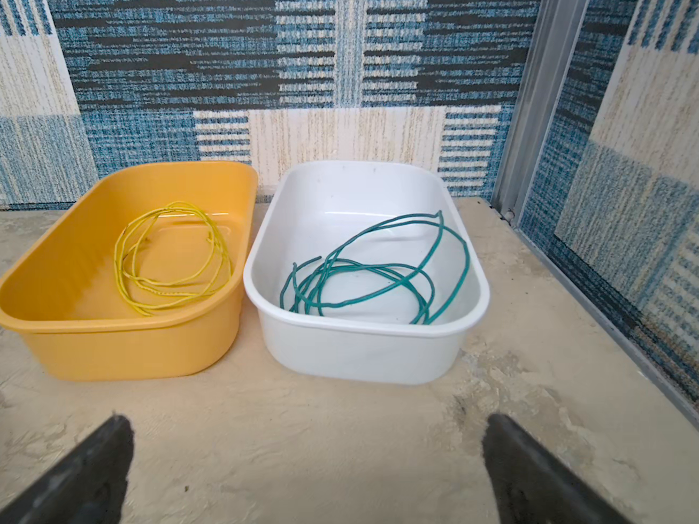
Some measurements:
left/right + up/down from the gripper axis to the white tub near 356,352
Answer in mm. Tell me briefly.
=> The gripper should go 32 millimetres right and 76 millimetres down.
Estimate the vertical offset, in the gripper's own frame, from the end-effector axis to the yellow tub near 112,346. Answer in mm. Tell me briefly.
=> Move the gripper 71 millimetres down.
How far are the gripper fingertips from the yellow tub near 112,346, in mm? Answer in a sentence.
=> The yellow tub near 112,346 sits 178 millimetres from the gripper's fingertips.
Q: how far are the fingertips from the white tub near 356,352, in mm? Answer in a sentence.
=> The white tub near 356,352 is located 137 millimetres from the end effector's fingertips.
